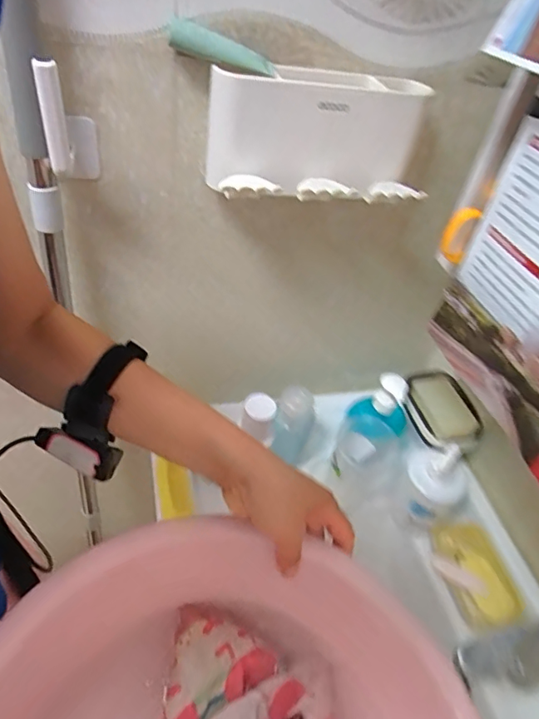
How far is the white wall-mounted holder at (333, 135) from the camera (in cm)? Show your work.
Endpoints: (207, 128), (418, 137)
Physical size ~ 20.9 cm
Size in pixels = sqrt((418 - 207)**2 + (137 - 128)**2) = 211 px
Focal length ~ 500 px
Distance from the camera = focal length * physical size / size in pixels = 500 * 20.9 / 211 = 49.5 cm
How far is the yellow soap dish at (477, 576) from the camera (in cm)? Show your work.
Endpoints: (446, 523), (503, 627)
Physical size ~ 15.5 cm
Size in pixels = sqrt((503 - 446)**2 + (627 - 523)**2) = 119 px
Distance from the camera = focal length * physical size / size in pixels = 500 * 15.5 / 119 = 65.1 cm
